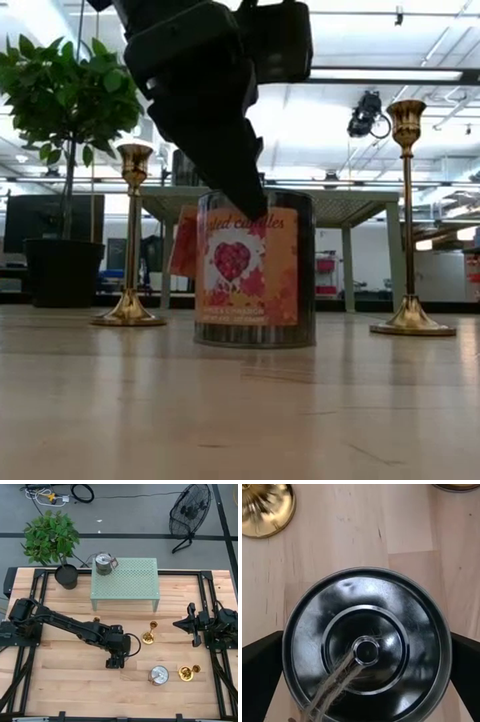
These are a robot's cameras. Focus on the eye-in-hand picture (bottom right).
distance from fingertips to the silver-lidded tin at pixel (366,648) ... 0.018m
